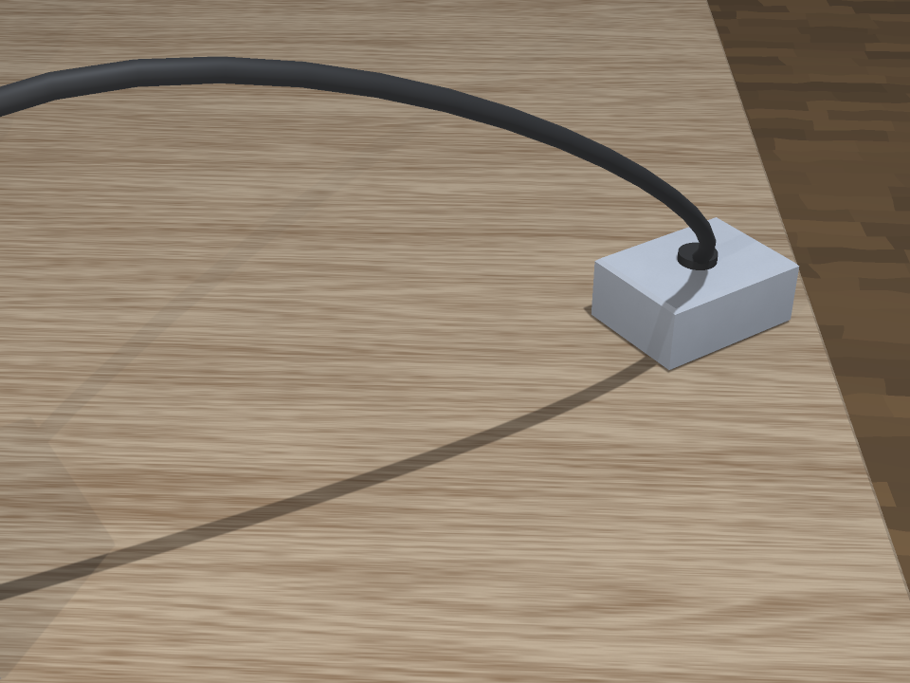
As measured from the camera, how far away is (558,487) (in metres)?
0.618

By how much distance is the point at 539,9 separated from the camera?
114.5 centimetres

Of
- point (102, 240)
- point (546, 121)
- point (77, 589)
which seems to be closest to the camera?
point (546, 121)

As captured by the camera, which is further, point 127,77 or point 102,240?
point 102,240

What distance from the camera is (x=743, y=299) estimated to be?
70.0 centimetres

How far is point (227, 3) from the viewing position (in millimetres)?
1156

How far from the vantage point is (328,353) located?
70.9cm

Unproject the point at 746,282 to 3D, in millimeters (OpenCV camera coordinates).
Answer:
(151, -31, 698)

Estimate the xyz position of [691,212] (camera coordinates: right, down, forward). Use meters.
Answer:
(0.108, -0.059, 0.615)

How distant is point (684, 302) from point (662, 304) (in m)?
0.012

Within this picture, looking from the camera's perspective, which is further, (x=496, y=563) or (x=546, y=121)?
(x=496, y=563)

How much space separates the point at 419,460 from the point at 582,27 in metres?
0.581

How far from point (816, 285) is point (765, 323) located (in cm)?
152.8

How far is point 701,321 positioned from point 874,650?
0.208 metres

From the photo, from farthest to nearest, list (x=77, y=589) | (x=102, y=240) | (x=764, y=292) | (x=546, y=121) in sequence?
(x=102, y=240) → (x=764, y=292) → (x=77, y=589) → (x=546, y=121)

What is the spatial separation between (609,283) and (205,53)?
19.15 inches

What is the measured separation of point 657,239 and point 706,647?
10.50 inches

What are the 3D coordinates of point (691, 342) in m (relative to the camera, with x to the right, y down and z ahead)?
(0.122, 0.001, 0.693)

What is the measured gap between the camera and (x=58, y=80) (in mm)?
399

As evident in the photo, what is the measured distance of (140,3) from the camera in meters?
1.156

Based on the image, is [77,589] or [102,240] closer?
[77,589]

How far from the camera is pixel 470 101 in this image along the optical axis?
480 mm

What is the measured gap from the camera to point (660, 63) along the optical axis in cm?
104.4
